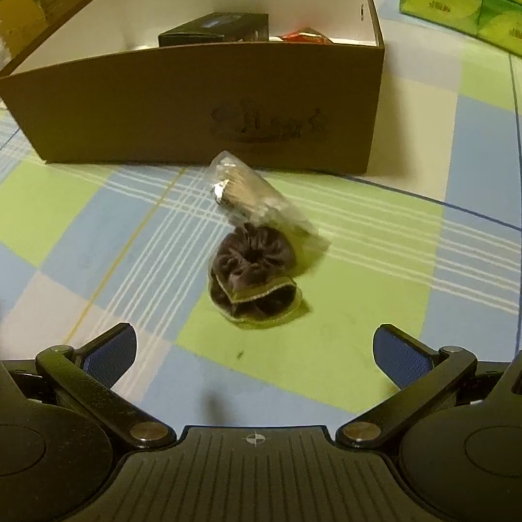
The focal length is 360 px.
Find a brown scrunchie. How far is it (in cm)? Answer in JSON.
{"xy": [251, 286], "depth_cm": 20.5}
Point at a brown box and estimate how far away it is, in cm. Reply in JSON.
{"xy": [95, 91], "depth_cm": 25.3}
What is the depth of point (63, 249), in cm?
28.1
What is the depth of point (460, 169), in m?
0.281
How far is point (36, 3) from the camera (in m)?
0.847
